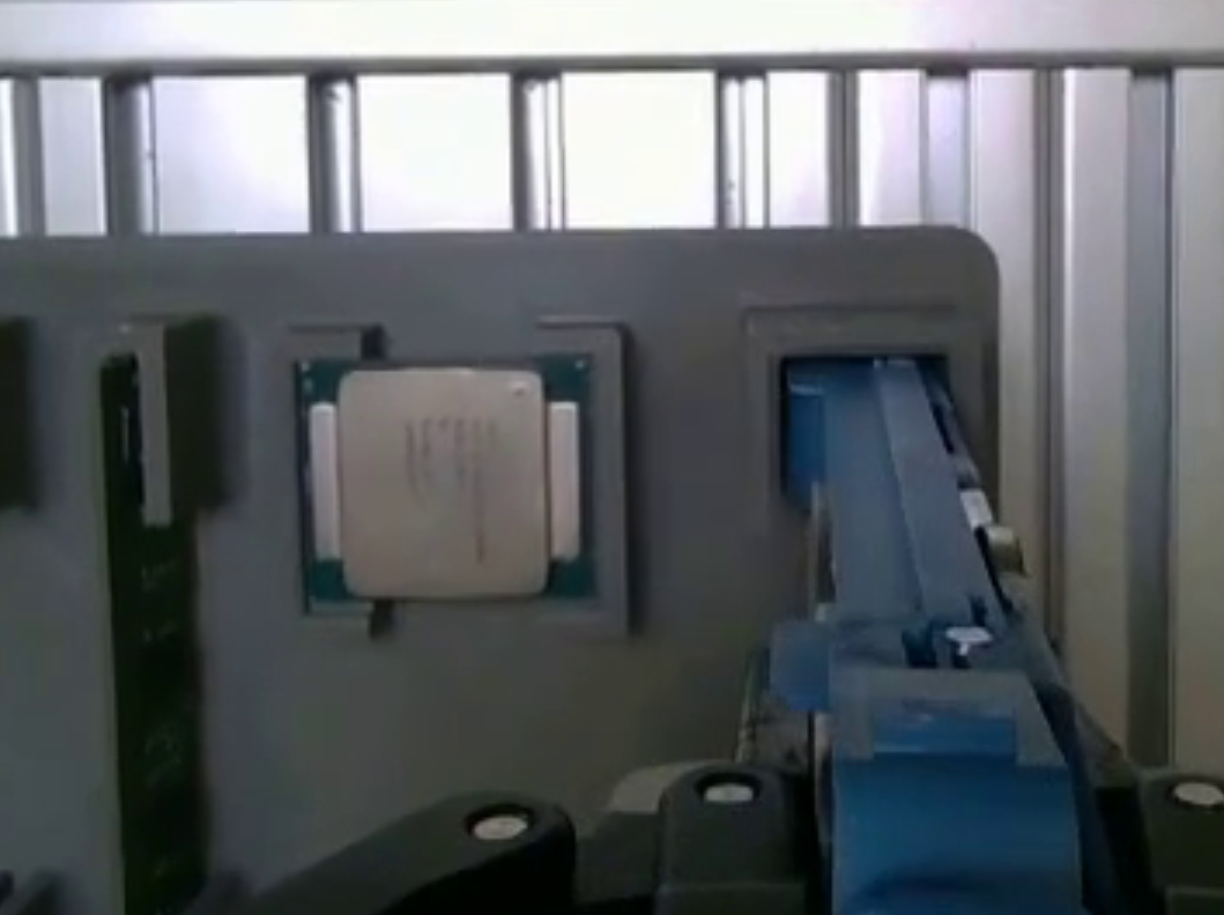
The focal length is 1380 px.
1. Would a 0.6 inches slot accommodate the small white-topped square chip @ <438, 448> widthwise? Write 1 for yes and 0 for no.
0
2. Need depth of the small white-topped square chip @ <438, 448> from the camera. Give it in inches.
9.1 inches
